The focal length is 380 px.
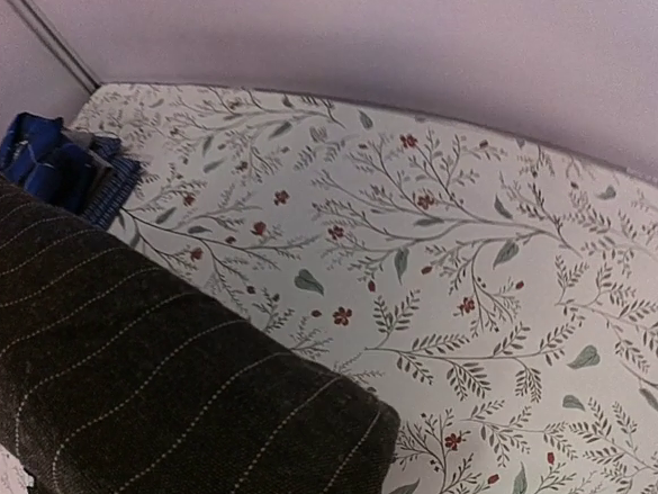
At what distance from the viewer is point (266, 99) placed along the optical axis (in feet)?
1.516

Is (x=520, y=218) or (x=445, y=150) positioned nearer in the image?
(x=520, y=218)

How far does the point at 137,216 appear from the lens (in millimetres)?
435

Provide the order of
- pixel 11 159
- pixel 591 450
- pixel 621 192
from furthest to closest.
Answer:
pixel 11 159 > pixel 621 192 > pixel 591 450

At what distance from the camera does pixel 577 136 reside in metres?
0.329

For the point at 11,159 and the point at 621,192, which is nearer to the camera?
the point at 621,192

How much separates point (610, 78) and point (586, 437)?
305 millimetres

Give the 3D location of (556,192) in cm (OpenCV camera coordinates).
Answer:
(22.1, -5.2, 32.7)

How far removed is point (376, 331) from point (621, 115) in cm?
31.0

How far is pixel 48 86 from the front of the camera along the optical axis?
557 millimetres

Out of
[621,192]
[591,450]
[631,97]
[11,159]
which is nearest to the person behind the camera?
[591,450]

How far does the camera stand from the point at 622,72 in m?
0.238

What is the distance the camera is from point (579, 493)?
0.219 metres

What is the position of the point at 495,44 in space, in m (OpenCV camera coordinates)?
(0.148, -0.179, 0.286)

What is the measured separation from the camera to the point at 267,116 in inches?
17.66

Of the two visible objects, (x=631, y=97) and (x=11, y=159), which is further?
(x=11, y=159)

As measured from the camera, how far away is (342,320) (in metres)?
0.327

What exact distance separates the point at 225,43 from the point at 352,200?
0.266m

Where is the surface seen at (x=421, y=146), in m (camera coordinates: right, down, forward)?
(0.096, -0.104, 0.381)

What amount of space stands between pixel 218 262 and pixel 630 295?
0.401m

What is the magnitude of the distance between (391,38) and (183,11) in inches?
10.33

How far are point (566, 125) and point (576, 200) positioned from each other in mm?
78

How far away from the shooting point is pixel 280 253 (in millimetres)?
367
